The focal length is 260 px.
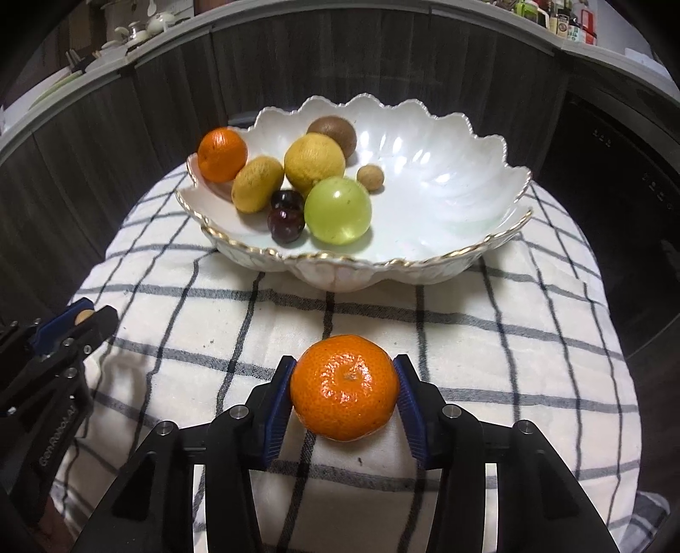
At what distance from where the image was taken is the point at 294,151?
0.192 metres

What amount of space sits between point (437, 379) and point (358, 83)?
72.6 cm

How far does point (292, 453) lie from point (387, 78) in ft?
2.524

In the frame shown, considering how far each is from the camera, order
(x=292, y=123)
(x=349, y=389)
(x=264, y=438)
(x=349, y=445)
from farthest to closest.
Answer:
(x=292, y=123) > (x=349, y=445) > (x=349, y=389) > (x=264, y=438)

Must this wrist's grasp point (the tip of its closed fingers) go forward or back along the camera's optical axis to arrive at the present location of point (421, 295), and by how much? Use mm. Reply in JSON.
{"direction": "forward", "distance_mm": 46}

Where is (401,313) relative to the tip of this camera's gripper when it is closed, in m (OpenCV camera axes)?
(0.036, -0.023, 0.038)

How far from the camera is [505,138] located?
0.564 meters

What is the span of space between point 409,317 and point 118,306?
243mm

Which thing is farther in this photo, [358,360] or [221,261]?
[221,261]

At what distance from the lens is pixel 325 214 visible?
16.7cm

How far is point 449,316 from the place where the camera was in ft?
0.543

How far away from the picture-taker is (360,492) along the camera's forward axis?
10.5cm

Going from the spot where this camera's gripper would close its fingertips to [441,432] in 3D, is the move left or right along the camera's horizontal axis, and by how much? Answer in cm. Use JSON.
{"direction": "right", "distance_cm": 2.7}

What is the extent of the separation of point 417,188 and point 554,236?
0.165 meters

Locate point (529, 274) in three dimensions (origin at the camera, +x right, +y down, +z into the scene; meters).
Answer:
(0.160, -0.015, 0.185)

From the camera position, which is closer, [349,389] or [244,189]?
[349,389]

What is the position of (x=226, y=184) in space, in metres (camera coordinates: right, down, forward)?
(-0.100, -0.092, 0.194)

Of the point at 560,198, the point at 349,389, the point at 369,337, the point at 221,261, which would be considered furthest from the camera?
the point at 560,198

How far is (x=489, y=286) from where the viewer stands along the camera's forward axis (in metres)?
0.179

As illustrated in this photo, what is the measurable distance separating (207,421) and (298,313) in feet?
0.298

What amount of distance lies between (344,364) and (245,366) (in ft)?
0.267

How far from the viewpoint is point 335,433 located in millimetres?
85

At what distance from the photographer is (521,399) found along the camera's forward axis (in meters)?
0.127

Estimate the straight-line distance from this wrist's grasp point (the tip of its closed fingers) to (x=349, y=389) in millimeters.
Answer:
41

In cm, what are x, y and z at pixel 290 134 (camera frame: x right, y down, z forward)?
(-6.3, -18.4, 26.3)

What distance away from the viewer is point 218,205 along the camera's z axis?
18.6cm

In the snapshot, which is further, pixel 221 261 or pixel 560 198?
pixel 560 198
